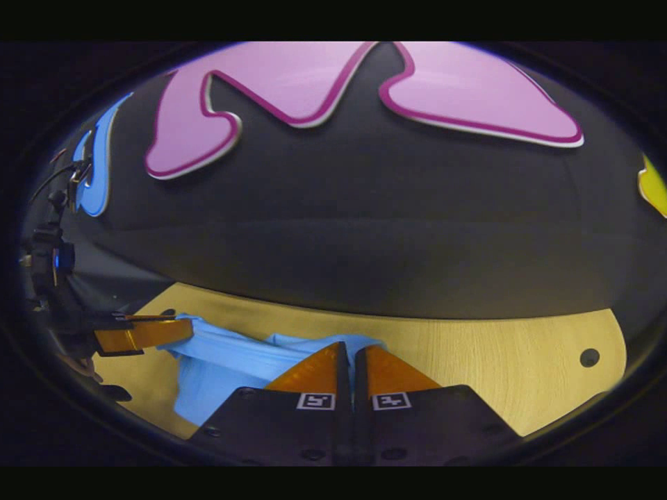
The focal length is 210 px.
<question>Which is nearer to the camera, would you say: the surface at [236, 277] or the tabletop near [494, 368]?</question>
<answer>The tabletop near [494, 368] is closer to the camera.</answer>
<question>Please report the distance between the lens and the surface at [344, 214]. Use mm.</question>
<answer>It's about 191 mm away.</answer>
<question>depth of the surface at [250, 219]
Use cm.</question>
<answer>The surface at [250, 219] sits about 22.3 cm away.</answer>
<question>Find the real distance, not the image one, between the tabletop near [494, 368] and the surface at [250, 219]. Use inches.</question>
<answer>The distance is about 16.3 in.</answer>
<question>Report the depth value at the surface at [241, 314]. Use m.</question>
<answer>Somewhere near 0.404 m.</answer>
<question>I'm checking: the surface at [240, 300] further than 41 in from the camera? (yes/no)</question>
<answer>No.</answer>
